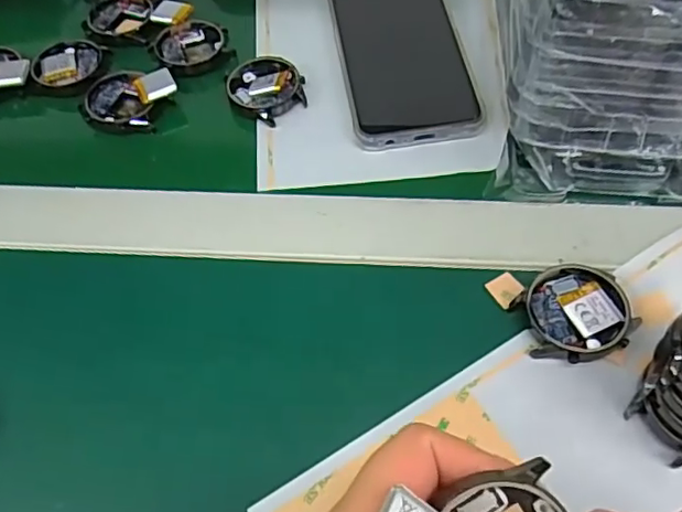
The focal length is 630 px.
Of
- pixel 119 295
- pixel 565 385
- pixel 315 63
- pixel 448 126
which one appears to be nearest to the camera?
pixel 565 385

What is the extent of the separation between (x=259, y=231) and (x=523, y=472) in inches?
7.41

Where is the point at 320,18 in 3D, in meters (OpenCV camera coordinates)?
(-0.014, -0.162, 0.429)

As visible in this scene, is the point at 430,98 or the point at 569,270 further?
the point at 430,98

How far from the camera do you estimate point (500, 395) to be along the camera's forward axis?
0.273 metres

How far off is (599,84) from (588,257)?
3.25 inches

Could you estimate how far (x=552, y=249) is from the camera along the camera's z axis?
1.020 feet

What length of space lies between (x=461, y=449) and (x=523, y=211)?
0.540ft

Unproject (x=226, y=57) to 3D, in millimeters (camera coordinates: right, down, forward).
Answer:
(-76, -131, 418)

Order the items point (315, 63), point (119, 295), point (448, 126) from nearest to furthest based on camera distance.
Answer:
point (119, 295) < point (448, 126) < point (315, 63)

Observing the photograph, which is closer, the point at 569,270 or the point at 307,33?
the point at 569,270

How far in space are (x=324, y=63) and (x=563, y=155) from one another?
0.171m

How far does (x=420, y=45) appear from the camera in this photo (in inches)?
15.81

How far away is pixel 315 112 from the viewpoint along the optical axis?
1.265ft

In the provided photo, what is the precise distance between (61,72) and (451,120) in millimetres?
250

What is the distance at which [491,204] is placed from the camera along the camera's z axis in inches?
12.85

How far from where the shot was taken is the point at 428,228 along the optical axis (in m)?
0.323

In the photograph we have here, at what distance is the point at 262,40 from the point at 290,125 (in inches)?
3.26

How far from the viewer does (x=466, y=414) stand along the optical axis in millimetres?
269

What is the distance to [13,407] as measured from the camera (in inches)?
11.32

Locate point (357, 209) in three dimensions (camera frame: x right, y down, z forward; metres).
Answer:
(0.009, -0.025, 0.337)

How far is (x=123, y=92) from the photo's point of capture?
1.298 feet

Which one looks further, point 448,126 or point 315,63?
point 315,63
